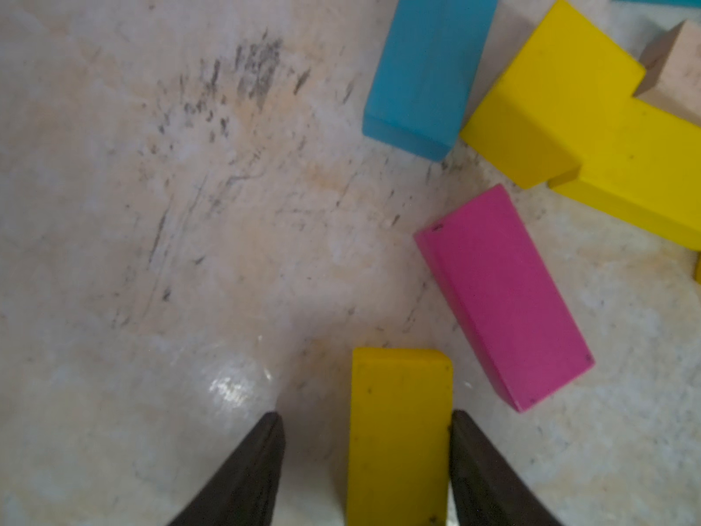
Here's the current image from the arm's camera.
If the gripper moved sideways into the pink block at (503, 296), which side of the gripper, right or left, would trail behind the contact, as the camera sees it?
Left.

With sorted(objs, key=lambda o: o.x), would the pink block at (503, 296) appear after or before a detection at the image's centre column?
After.

